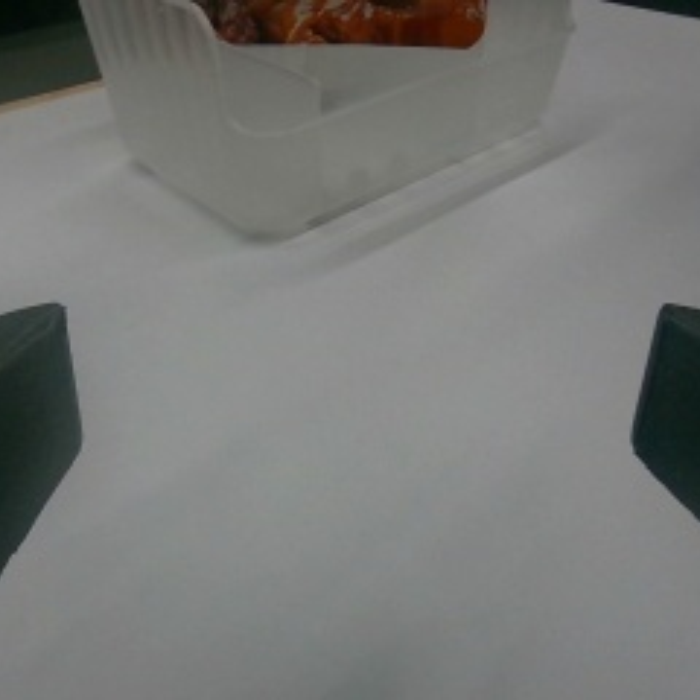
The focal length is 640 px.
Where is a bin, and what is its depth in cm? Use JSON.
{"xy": [281, 132], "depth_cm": 24.4}
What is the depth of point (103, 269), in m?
0.264
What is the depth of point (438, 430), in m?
0.194
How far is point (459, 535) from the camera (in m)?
0.165
